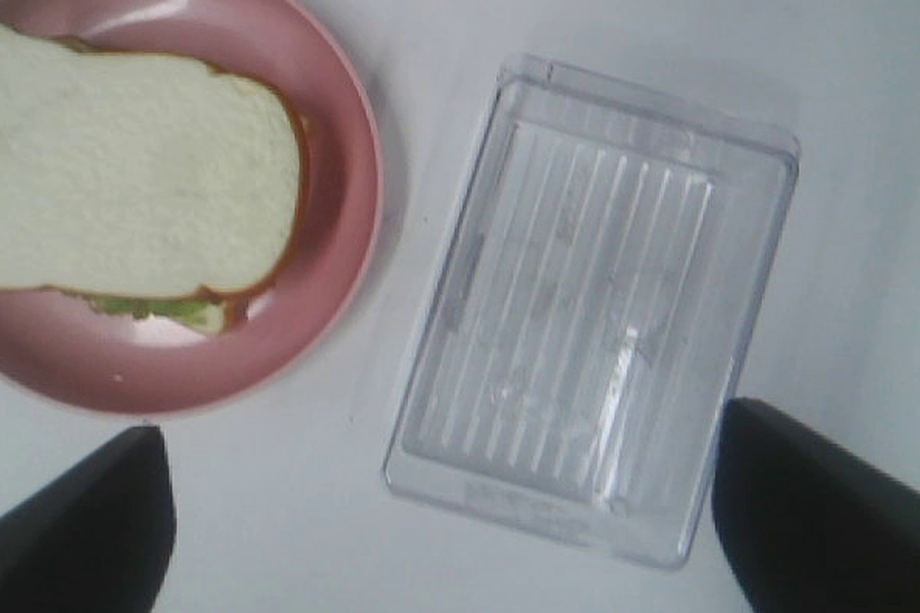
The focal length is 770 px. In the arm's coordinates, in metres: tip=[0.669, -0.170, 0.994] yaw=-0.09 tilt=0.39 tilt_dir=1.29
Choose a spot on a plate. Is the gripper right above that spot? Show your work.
Plate: pixel (145, 0)
Spot straight below the gripper: (375, 342)
Error right in the image ≈ -0.105 m
Error up in the image ≈ 0.155 m
Image right, in the arm's axes = (cos(yaw), sin(yaw)) = (cos(-0.09), sin(-0.09)) = (0.996, -0.090)
Image up, in the arm's axes = (-sin(yaw), cos(yaw)) = (0.090, 0.996)
Move = error right · image right + error up · image up = -0.105 · (0.996, -0.090) + 0.155 · (0.090, 0.996) = (-0.091, 0.164) m
Target = tip + move = (0.669, -0.170) + (-0.091, 0.164) = (0.578, -0.006) m
Length of the move = √((-0.091)² + 0.164²) = 0.188 m
Lined up (within 0.02 m)? 0.188 ≥ 0.02, so no
